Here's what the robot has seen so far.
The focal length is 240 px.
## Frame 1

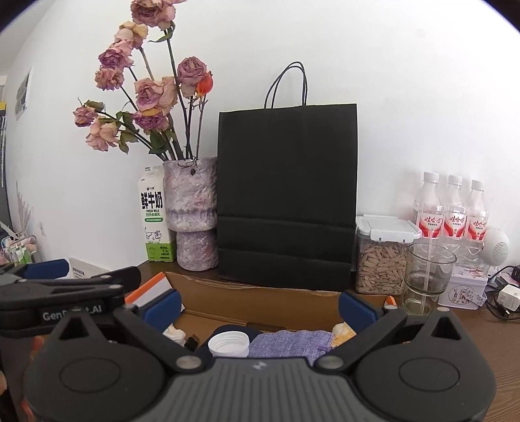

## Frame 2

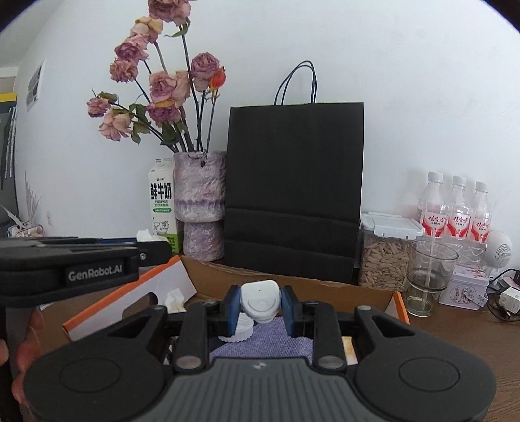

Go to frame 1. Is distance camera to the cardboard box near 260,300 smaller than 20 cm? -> Nope
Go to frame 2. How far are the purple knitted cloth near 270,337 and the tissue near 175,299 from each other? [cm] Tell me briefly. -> About 16.2 cm apart.
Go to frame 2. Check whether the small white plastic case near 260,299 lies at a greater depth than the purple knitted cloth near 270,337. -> Nope
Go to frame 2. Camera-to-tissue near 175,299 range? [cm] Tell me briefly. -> That's 32.1 cm.
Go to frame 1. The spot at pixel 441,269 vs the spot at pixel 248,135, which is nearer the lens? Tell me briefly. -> Looks like the spot at pixel 441,269.
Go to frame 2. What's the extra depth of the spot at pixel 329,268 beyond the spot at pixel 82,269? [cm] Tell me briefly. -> Around 33.5 cm, I think.
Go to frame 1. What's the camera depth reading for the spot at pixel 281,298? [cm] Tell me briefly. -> 31.1 cm or so.
